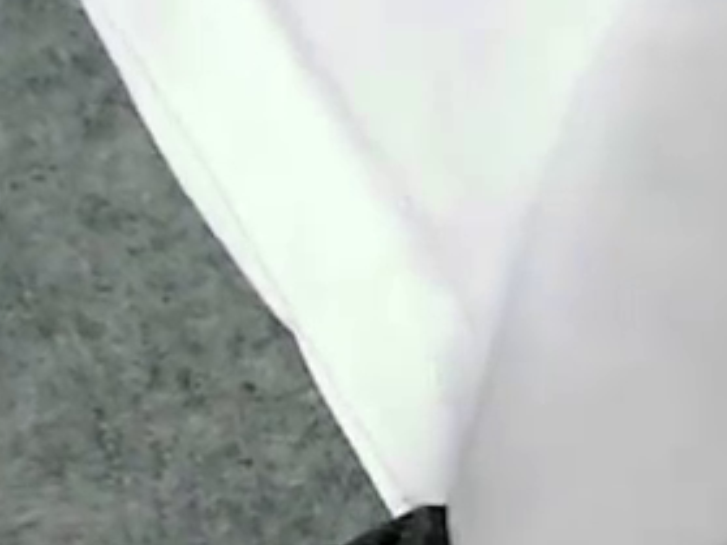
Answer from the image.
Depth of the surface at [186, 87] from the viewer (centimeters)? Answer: 16.4
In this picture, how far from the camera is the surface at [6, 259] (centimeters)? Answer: 17.6
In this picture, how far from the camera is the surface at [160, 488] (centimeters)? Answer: 16.9
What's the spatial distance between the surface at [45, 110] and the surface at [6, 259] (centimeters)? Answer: 2.2
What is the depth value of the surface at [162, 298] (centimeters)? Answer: 16.6
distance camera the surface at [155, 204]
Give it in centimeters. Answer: 16.6
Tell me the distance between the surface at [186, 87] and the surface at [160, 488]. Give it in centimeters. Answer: 5.5
